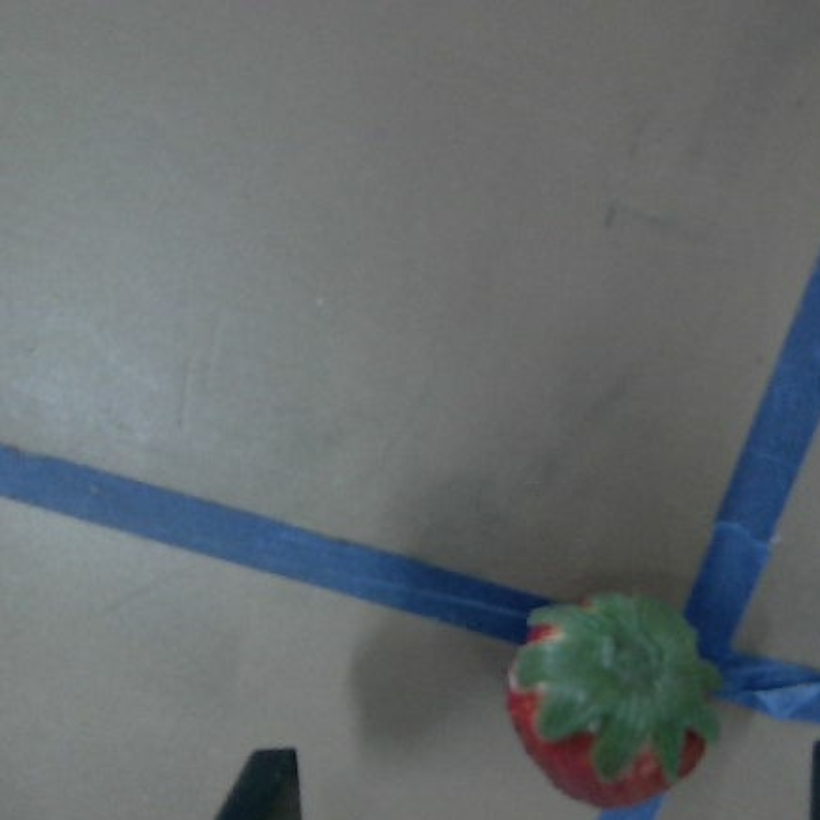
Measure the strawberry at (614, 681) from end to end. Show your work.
True size: about 3.1 cm
Opposite edges: (614, 595), (614, 805)
Apparent size = 805 - 595 = 210 px
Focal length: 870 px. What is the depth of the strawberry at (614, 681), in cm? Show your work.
Distance from the camera = focal length * true size / apparent size = 870 * 3.1 / 210 = 12.8 cm
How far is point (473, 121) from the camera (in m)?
0.126
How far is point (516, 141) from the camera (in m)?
0.127
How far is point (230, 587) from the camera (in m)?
0.150
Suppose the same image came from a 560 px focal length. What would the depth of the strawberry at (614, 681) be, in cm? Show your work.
Distance from the camera = focal length * true size / apparent size = 560 * 3.1 / 210 = 8.3 cm
